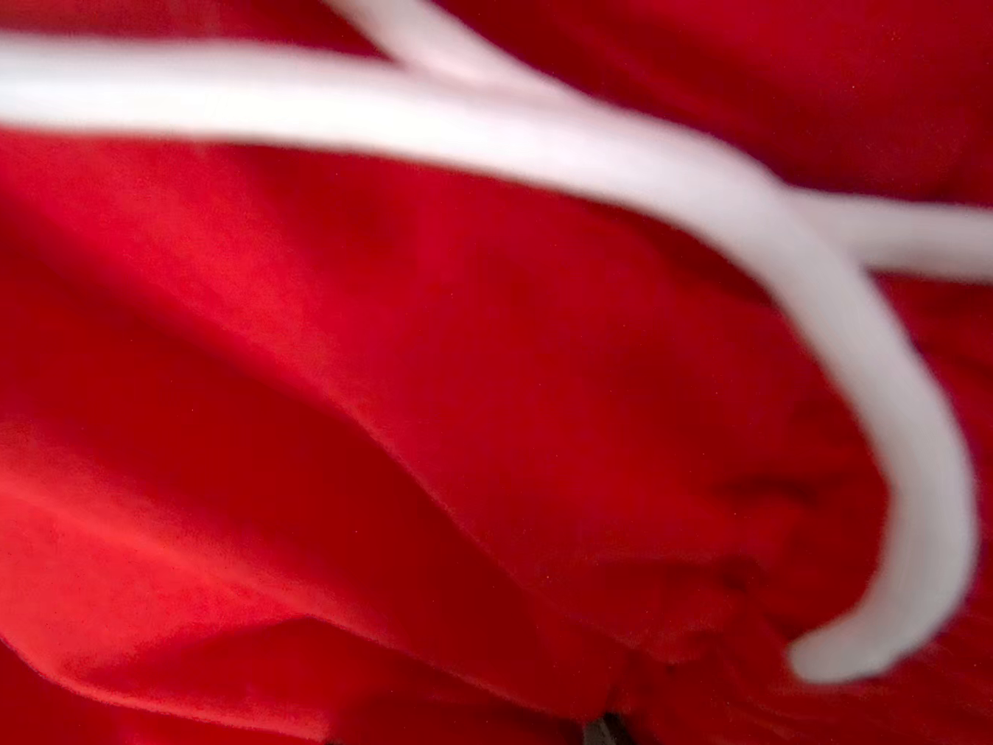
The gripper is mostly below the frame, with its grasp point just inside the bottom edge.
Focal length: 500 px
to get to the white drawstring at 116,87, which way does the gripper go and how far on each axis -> 3.5 centimeters left; 9.5 centimeters up; 0.2 centimeters back
